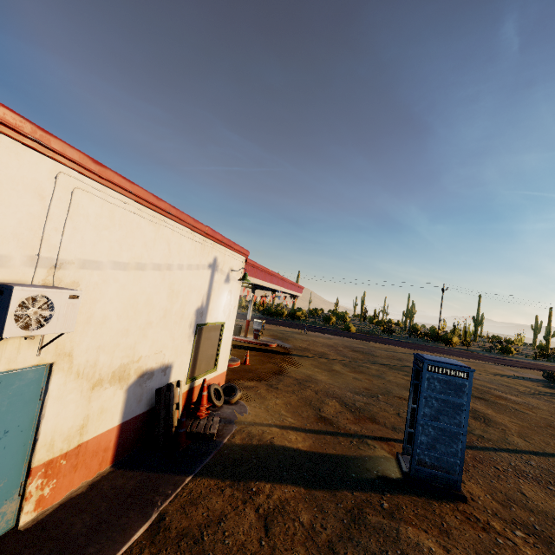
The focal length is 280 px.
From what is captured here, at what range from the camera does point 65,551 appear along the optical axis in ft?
11.4

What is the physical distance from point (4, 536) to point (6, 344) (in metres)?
2.56

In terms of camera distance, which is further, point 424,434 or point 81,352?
point 424,434

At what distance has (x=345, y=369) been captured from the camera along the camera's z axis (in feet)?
53.5

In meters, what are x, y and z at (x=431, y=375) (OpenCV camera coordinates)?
(3.43, 2.19, 6.19)

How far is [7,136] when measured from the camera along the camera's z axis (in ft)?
9.78

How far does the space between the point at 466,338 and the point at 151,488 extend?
166 feet

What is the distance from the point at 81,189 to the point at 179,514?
5067mm

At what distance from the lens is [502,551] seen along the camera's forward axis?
4.59 m

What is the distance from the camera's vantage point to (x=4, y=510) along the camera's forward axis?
354 centimetres

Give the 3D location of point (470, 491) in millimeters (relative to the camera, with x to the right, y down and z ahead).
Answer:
(4267, 4727, 6137)

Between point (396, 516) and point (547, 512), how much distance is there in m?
3.61

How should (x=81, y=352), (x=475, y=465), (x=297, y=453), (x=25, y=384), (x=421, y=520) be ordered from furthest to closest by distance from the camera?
(x=475, y=465) → (x=297, y=453) → (x=421, y=520) → (x=81, y=352) → (x=25, y=384)

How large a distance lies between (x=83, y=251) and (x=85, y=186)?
916mm

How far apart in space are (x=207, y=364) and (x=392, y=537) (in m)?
5.77

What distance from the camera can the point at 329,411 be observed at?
31.2 feet

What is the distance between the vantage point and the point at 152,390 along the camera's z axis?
234 inches

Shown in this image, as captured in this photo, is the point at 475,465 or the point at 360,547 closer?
the point at 360,547

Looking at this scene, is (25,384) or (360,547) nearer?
(25,384)

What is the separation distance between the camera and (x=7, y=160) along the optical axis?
9.91 feet

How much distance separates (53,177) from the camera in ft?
11.4

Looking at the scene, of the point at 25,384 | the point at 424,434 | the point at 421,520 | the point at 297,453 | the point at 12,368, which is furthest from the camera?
the point at 297,453

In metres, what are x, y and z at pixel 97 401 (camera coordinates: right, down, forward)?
(-2.99, 2.07, 4.61)
